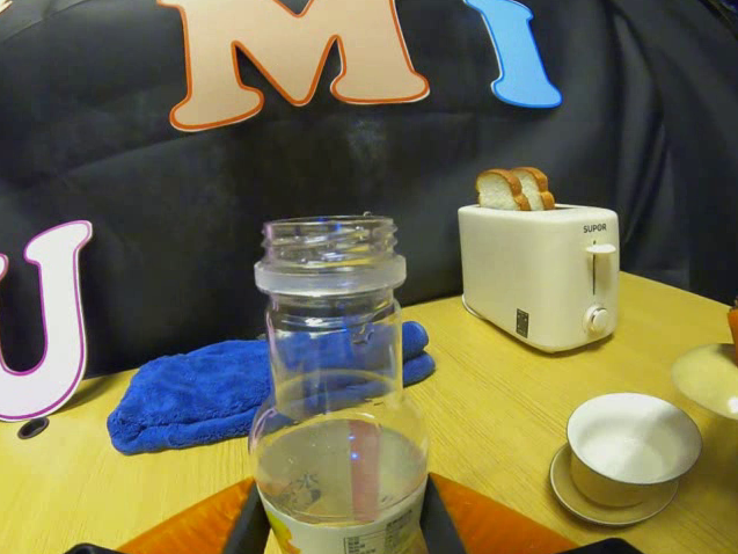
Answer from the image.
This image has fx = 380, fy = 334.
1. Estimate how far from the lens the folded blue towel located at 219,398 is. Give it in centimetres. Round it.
about 29 cm
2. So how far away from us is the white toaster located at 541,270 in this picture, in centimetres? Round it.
about 33 cm
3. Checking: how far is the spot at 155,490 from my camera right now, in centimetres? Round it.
about 21 cm
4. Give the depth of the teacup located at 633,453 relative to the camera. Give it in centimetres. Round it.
about 15 cm
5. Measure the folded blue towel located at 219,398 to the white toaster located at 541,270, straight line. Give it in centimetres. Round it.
about 33 cm
